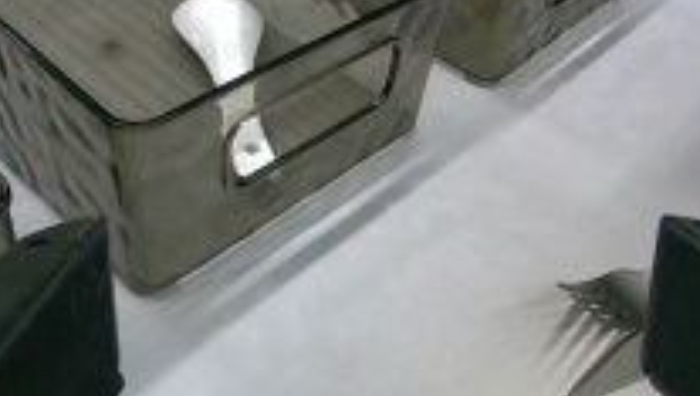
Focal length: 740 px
### Measure the straight-line distance from the spot at (153, 93) to the spot at (471, 360). Use inches.
7.0 in

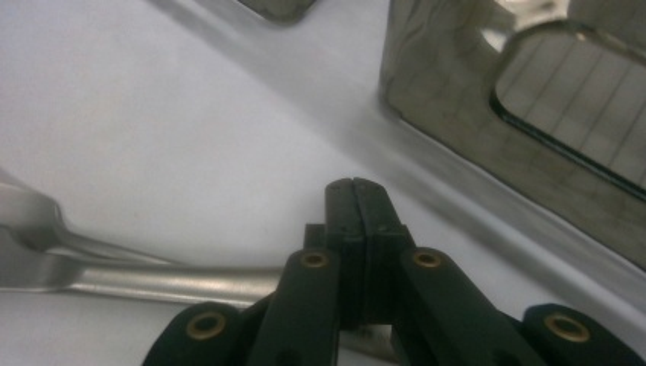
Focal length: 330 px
### Measure the straight-line distance from the spot at (381, 195) to the spot at (58, 168). Use inches.
4.8 in

